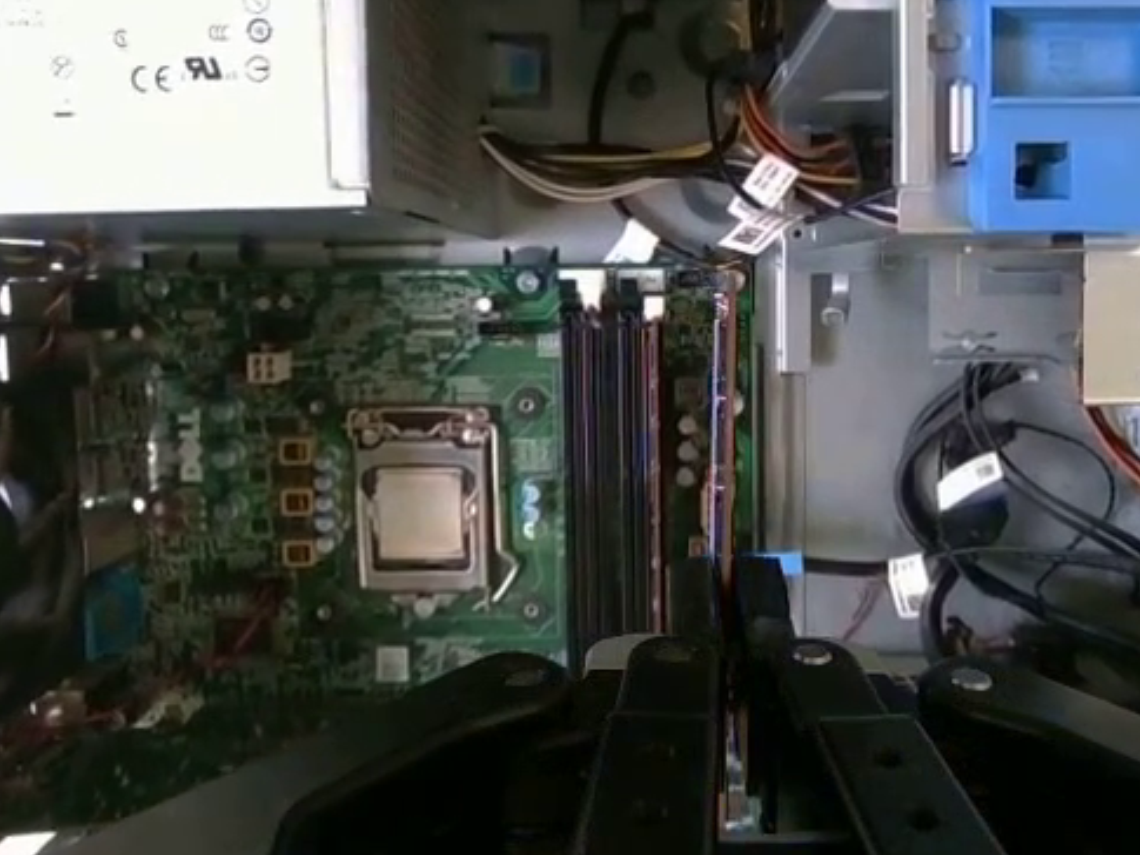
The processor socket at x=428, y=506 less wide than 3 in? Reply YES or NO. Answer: YES
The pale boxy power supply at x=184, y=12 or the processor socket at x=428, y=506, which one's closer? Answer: pale boxy power supply
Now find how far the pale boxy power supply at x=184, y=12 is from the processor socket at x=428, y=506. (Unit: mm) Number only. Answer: 192
